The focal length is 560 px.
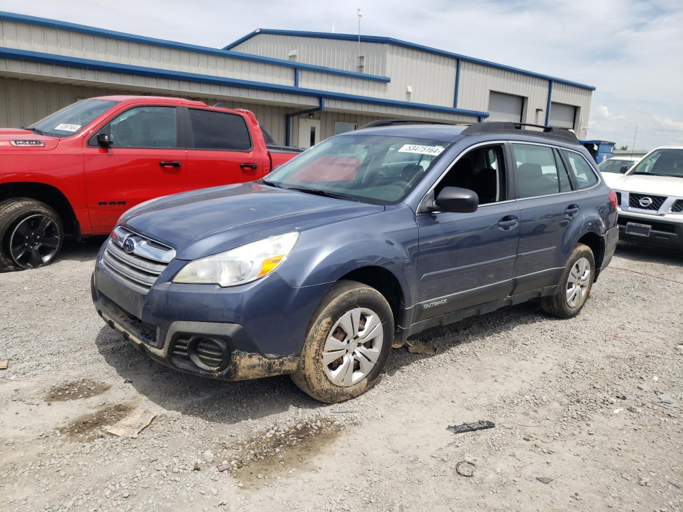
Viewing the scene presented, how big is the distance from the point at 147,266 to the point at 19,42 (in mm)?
10288

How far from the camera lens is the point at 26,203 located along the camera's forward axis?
19.6 ft

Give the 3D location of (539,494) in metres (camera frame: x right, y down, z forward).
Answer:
(0.98, 1.18, 2.76)

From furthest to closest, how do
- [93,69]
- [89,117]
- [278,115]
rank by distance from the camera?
[278,115], [93,69], [89,117]

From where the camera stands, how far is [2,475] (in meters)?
2.62

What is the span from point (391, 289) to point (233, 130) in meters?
4.69

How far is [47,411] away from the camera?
10.6ft

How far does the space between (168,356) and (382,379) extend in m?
1.55

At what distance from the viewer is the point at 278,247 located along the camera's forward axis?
3.14 meters

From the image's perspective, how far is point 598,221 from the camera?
5.51 metres

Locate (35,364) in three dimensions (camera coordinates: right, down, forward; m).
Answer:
(-2.09, 0.74, 3.81)

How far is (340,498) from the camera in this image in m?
2.64

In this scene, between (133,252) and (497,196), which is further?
(497,196)

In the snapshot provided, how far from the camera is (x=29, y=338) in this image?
423cm

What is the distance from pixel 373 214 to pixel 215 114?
4630 mm

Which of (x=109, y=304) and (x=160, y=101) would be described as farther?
(x=160, y=101)

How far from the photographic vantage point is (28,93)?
11539 millimetres

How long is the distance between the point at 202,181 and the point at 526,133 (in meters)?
4.13

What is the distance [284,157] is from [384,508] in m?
6.16

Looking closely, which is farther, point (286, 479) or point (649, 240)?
point (649, 240)

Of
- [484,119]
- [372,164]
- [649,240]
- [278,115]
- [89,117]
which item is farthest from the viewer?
[484,119]

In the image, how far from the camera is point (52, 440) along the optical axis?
2939mm

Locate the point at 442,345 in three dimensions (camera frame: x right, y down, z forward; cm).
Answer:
(85, 75, 471)
